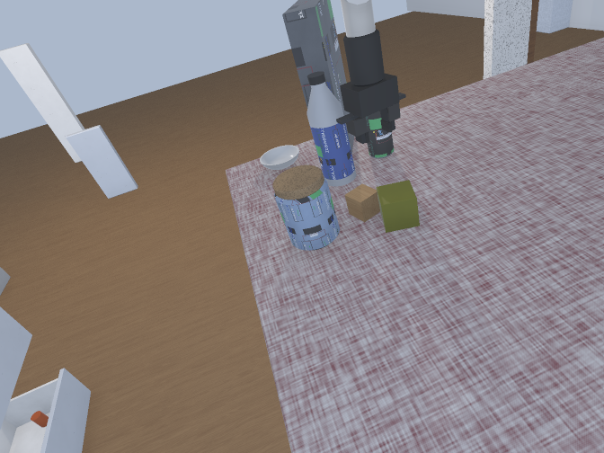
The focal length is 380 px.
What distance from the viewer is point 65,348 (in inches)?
60.15

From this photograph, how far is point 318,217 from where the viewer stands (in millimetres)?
563

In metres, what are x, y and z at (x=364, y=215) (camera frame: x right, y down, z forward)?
(0.104, -0.019, 0.617)

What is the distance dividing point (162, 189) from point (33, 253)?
0.731 m

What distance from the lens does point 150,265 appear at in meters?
1.813

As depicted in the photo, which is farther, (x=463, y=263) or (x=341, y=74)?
(x=341, y=74)

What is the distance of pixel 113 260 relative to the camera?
1935mm

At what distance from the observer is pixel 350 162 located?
2.353 ft

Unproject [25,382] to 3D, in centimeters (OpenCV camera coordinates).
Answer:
(-96.1, 54.7, 144.3)

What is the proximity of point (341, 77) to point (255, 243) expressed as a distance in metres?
0.409

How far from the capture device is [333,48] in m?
0.745

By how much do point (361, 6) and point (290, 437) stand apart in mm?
547

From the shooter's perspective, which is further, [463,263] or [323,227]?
[323,227]

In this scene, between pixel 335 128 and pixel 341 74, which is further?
pixel 341 74

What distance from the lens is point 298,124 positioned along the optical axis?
273.2cm

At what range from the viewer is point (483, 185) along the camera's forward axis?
0.614 metres

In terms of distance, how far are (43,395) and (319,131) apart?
1215mm
